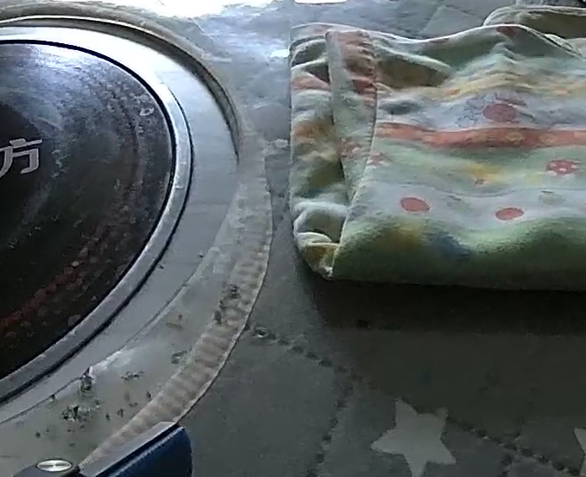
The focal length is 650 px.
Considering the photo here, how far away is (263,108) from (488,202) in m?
0.11

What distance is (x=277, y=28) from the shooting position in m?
0.34

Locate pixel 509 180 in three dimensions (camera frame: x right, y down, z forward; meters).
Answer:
(0.082, -0.023, 0.234)

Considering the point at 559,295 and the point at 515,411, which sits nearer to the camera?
the point at 515,411

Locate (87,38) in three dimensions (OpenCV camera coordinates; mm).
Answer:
(-115, -108, 328)

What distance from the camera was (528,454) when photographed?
0.576ft

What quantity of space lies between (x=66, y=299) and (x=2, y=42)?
195 millimetres

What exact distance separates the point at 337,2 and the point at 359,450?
0.28 m

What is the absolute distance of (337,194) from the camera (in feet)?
0.79

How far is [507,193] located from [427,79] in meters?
0.08

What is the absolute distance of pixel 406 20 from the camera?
36.5 cm

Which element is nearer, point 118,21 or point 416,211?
point 416,211

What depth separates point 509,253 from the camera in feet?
0.66

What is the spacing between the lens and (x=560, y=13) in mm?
350

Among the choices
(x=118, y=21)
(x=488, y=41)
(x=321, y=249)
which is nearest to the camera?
(x=321, y=249)

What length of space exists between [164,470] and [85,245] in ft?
0.39

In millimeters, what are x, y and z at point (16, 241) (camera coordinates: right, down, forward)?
(-104, 0, 226)

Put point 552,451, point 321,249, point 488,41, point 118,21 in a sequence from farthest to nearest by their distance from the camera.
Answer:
point 118,21 > point 488,41 > point 321,249 > point 552,451

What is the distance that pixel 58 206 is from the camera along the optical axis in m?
0.24

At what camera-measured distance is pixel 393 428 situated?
18.1cm

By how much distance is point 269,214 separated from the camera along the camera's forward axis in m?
0.24

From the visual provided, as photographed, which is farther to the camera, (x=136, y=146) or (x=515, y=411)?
(x=136, y=146)

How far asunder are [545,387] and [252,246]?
111 mm
